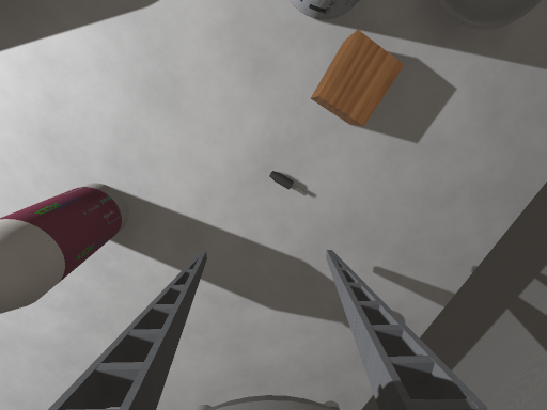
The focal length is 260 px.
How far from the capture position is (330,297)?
1.022 ft

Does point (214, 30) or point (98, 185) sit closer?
point (214, 30)

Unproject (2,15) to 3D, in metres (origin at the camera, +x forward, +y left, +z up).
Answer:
(0.206, 0.213, 0.149)

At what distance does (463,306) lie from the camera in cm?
51.8

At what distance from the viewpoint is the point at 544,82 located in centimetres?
24.6

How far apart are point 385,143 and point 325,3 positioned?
131 millimetres

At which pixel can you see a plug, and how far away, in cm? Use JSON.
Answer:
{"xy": [285, 182], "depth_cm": 25.3}

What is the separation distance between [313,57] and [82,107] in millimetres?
207

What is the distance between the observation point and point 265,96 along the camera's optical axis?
23.6 cm

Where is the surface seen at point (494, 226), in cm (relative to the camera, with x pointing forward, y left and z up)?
(29.3, -24.8, -2.5)

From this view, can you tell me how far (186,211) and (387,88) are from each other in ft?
0.700

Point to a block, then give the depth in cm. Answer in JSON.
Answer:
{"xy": [357, 79], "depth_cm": 20.4}

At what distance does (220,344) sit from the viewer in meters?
0.325

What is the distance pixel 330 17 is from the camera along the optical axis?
211mm

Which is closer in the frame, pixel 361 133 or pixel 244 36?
pixel 244 36

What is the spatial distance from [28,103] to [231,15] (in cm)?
19.0

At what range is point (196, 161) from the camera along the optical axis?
0.251m

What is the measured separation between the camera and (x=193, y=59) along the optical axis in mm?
223

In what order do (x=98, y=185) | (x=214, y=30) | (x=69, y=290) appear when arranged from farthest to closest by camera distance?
(x=69, y=290) → (x=98, y=185) → (x=214, y=30)

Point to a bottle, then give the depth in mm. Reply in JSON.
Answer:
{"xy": [55, 240], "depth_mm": 170}
